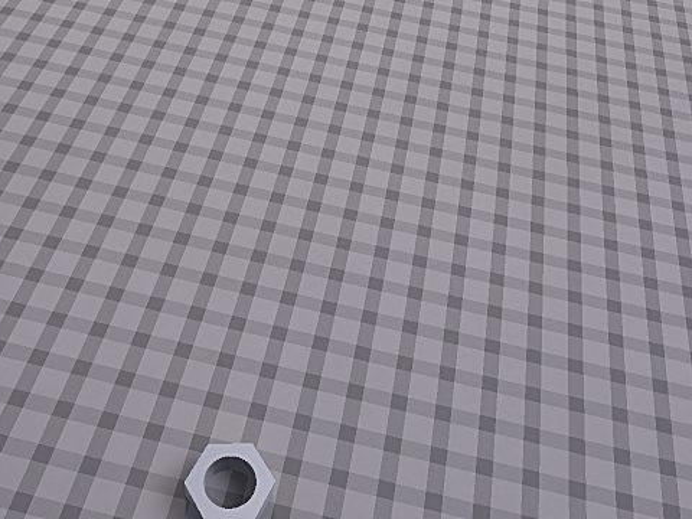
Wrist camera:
Q: Is it the case that the surface at (603,87) lies farther from the camera than the nut seen at (222,462)? (yes/no)
A: Yes
Q: depth of the surface at (52,117)
A: 0.244 metres
Q: Compute the norm of the vector from the surface at (564,371) to the surface at (685,244).
A: 0.074 metres
Q: How far is the surface at (665,490) to the nut seen at (222,462)?
A: 0.120 metres
Q: distance camera the surface at (35,33)
A: 0.268 metres
Q: Find the distance between the surface at (152,281) and the camera.
A: 0.211 metres
